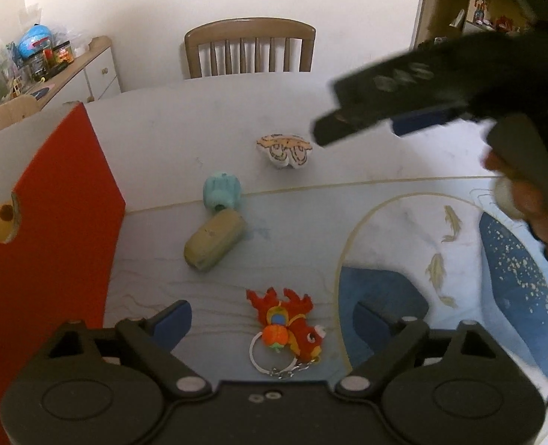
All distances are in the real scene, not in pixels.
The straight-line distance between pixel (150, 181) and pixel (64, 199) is 12.7 centimetres.
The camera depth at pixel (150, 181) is 25.2 centimetres.
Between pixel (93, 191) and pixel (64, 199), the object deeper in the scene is pixel (93, 191).
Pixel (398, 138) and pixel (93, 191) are 30.6 centimetres apart.
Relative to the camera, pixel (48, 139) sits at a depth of 11.3 centimetres.
